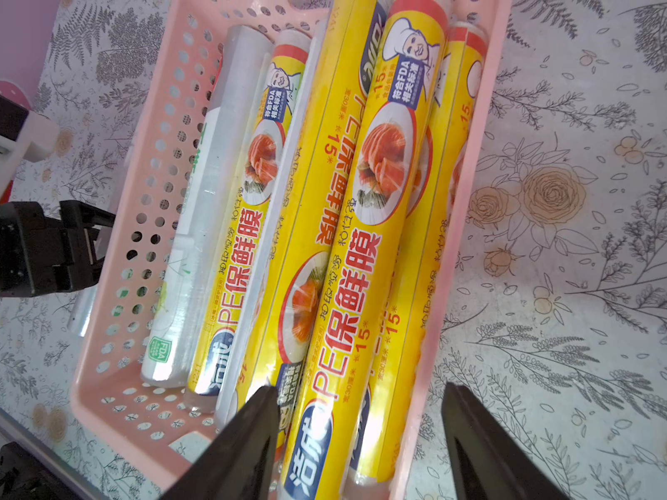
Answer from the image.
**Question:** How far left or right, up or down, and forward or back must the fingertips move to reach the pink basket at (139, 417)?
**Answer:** 6.7 inches left / 4.7 inches down / 2.9 inches forward.

